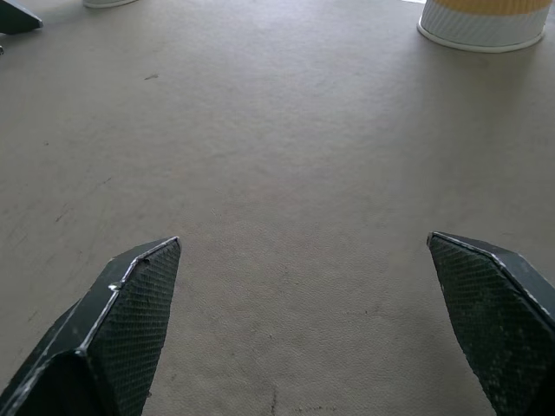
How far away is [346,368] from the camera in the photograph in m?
0.094

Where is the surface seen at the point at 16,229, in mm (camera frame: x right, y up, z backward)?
(-105, -8, -139)

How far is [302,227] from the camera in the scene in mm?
127

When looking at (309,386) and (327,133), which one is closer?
(309,386)

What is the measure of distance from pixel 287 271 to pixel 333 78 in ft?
0.402

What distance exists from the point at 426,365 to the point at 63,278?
0.399ft

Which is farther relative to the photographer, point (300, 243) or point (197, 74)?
point (197, 74)

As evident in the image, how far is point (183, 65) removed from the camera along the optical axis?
214 mm

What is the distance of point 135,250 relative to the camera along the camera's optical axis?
0.272 ft

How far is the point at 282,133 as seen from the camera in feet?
0.531

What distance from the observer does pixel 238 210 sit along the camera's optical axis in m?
0.135

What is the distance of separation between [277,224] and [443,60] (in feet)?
0.475

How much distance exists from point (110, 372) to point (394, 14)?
0.872ft

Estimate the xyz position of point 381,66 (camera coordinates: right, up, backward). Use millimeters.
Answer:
(61, 81, -194)

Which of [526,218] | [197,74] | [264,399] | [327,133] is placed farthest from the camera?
[197,74]

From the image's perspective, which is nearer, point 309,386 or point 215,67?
point 309,386

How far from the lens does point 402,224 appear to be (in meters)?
0.123

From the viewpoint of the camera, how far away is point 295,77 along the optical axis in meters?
0.194

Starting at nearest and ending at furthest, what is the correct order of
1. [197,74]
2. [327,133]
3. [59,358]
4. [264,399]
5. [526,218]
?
[59,358]
[264,399]
[526,218]
[327,133]
[197,74]

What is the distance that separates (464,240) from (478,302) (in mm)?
16

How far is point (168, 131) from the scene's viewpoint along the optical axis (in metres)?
0.171

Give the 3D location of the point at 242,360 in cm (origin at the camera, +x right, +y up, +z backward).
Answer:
(-0.9, -4.4, -9.9)
